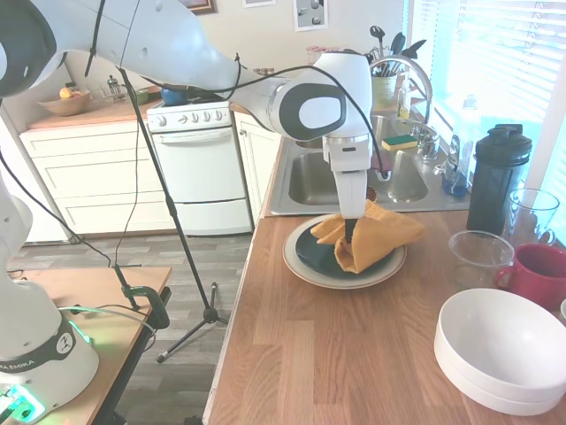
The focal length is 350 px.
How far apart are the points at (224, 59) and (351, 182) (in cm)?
28.3
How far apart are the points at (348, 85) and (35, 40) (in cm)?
39.9
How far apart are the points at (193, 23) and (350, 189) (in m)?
0.321
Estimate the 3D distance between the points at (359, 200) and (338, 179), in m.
0.048
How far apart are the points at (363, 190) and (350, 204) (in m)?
0.031
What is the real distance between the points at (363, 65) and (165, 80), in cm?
29.5
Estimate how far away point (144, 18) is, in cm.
39.5
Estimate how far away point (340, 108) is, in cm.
52.7
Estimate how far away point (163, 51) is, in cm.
41.7
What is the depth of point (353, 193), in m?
0.553
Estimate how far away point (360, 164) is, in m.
0.542
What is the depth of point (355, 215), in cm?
56.7
